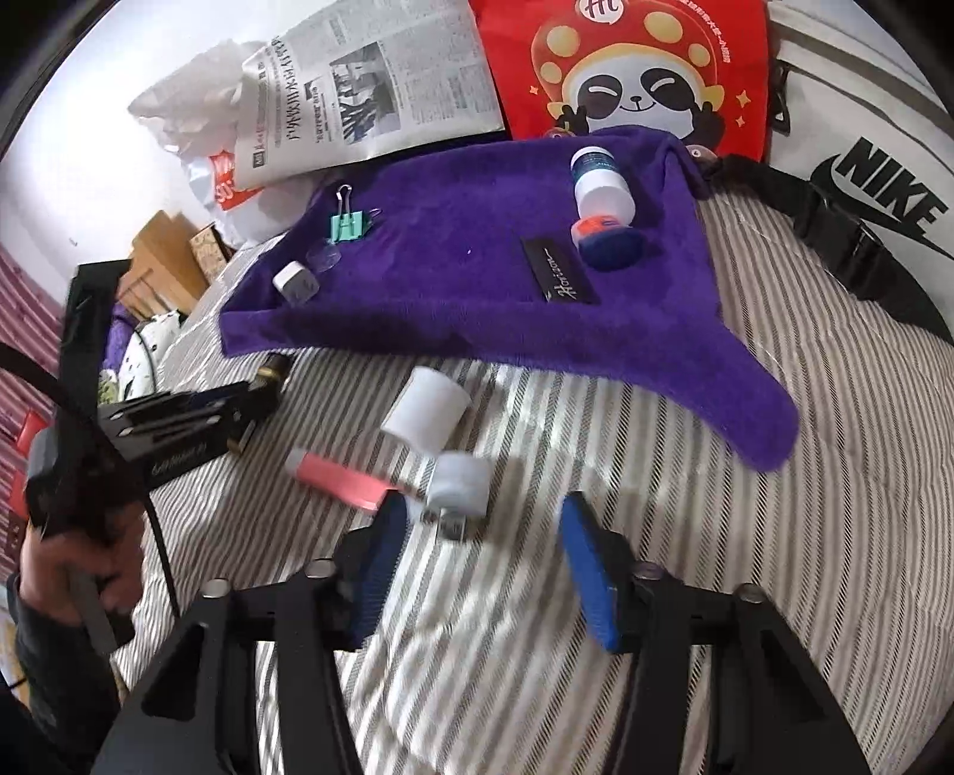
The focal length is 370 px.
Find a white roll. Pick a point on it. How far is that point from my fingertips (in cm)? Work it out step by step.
Where the fingertips would meet: at (488, 506), depth ≈ 12.9 cm
White roll: at (427, 415), depth ≈ 14.8 cm
Ahead = object depth - fingertip depth = 14.8 - 12.9 = 1.9 cm
Right of the fingertips ≈ -2.5 cm
Down from the fingertips ≈ -3.3 cm
Straight-line distance = √(ahead² + right² + down²) = √(1.9² + (-2.5)² + (-3.3)²) = 4.6 cm
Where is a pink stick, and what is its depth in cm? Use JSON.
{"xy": [337, 480], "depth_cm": 15.9}
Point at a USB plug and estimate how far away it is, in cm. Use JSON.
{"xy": [460, 486], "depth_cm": 13.2}
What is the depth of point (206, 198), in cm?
33.3
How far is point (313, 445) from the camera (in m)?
0.19
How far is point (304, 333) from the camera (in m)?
0.21
